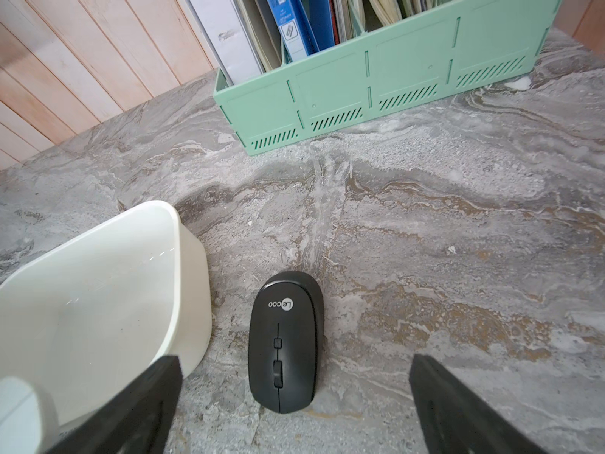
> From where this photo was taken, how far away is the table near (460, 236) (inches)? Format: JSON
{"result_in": 8.5}
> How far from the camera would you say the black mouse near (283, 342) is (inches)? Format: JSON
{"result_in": 7.6}
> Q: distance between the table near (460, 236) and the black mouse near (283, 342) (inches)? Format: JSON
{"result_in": 6.6}
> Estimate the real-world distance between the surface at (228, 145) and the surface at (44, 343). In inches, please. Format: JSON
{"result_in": 12.3}
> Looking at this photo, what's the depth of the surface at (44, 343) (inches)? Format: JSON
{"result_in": 11.1}
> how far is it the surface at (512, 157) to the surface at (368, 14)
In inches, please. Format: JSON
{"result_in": 8.3}
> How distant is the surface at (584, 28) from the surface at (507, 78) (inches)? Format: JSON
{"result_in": 5.9}
